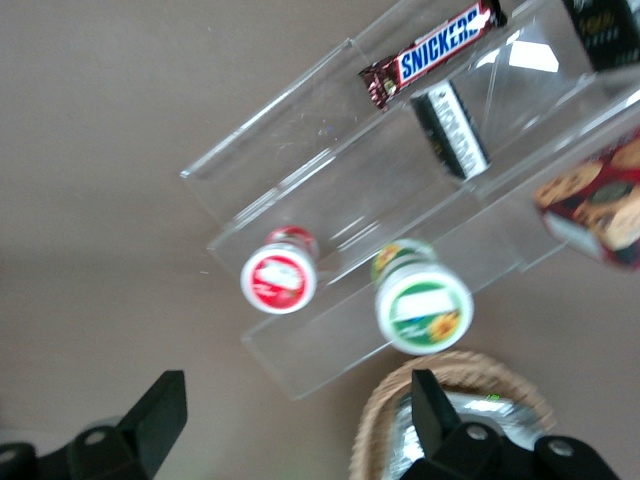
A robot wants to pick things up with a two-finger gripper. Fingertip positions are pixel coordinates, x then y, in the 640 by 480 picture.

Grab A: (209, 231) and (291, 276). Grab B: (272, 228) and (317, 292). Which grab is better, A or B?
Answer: B

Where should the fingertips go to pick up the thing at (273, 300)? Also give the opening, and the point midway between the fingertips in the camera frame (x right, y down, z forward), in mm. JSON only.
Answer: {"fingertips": [[241, 250], [327, 286]], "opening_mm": 78, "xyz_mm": [-34, 23, 325]}

